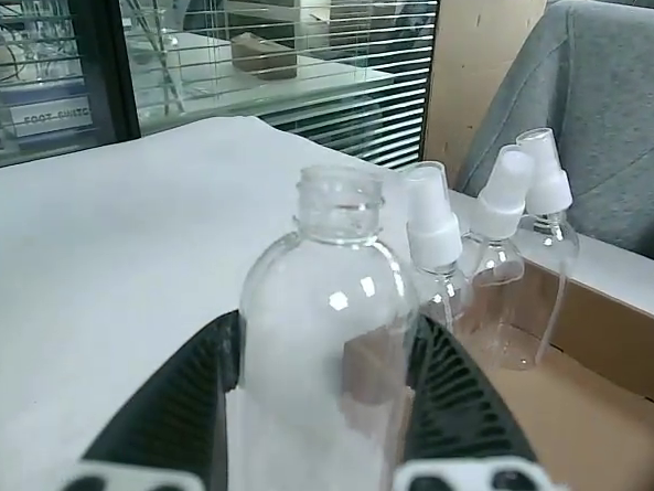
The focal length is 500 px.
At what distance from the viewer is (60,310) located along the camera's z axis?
1.202 ft

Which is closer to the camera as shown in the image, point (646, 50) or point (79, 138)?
point (646, 50)

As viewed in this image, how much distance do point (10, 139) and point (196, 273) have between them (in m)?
0.480

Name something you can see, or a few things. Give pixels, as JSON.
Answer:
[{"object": "open bottle", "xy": [328, 254]}]

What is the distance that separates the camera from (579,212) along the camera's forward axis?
0.504 metres

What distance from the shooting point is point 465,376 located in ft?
0.344

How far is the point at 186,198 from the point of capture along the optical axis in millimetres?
529

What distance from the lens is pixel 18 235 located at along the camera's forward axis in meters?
0.453

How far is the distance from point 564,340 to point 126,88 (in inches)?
26.59

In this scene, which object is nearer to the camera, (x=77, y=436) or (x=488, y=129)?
(x=77, y=436)

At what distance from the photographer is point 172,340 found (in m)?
0.343

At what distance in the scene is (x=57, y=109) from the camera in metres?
0.728

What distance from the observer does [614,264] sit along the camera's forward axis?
1.432 ft

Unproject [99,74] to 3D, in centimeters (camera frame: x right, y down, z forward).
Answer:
(-32.1, -24.2, 71.3)

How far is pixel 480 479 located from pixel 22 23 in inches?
31.25

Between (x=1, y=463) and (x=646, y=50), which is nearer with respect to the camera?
(x=1, y=463)

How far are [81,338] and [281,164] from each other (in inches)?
13.27

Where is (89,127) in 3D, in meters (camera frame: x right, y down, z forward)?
(-0.348, -0.173, 0.740)
